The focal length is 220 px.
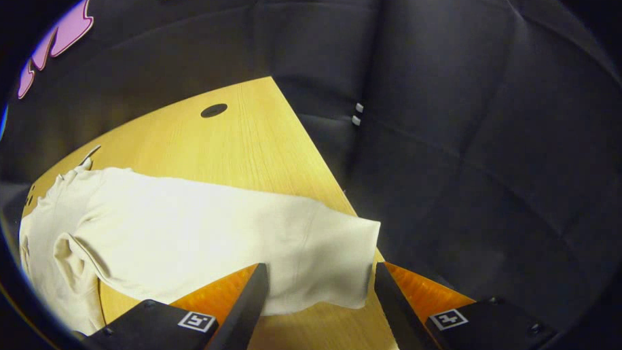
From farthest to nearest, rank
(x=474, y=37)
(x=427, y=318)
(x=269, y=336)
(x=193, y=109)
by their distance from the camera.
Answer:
(x=193, y=109)
(x=474, y=37)
(x=269, y=336)
(x=427, y=318)

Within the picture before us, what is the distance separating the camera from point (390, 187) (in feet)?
1.728

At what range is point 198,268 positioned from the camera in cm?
15.1

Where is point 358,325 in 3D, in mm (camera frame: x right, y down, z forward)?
(32, 120, 116)

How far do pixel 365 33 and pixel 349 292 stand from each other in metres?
0.538

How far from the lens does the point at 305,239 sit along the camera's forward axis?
16.7 cm

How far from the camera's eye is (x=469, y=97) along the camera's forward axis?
271mm

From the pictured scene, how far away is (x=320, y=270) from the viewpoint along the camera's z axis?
0.148 m

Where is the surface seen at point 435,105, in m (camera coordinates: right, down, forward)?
(0.230, -0.146, 0.338)

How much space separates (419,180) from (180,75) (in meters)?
0.603

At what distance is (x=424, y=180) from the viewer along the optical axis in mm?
429

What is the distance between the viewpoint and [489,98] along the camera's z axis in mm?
239

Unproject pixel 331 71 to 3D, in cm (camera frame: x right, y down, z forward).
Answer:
(4.8, -28.6, 47.7)

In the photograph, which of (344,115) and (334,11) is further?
(344,115)

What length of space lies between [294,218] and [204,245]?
0.284 feet

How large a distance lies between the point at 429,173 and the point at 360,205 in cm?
29.2

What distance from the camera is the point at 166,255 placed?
159mm

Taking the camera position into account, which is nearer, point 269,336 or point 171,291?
point 269,336

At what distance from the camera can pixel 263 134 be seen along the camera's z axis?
0.290 m

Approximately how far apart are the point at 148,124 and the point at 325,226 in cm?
46.0

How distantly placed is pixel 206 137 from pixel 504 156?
47.8 centimetres

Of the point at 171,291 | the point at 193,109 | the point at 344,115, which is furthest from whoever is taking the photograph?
the point at 344,115

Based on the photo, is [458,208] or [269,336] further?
[458,208]
